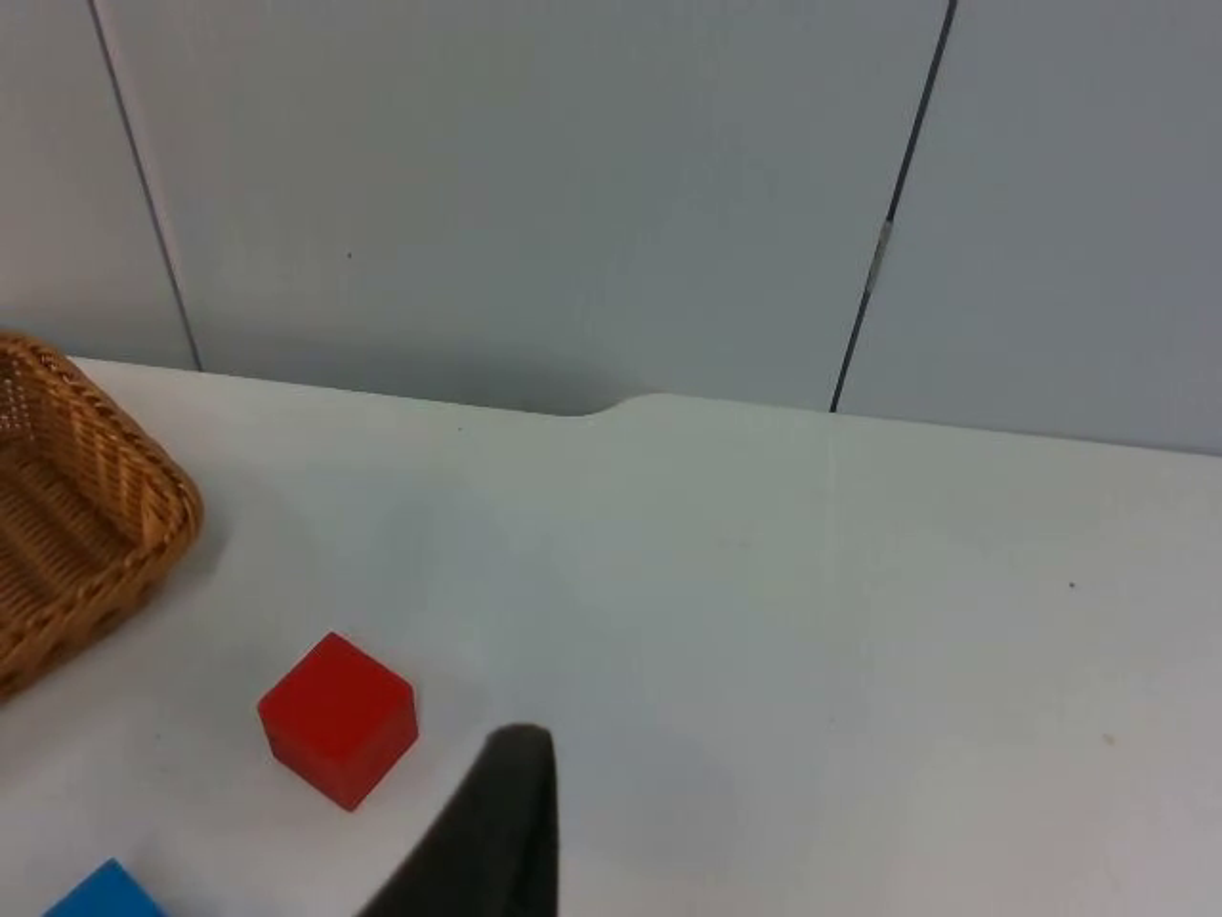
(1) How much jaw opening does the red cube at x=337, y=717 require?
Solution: Probably around 6.3 cm.
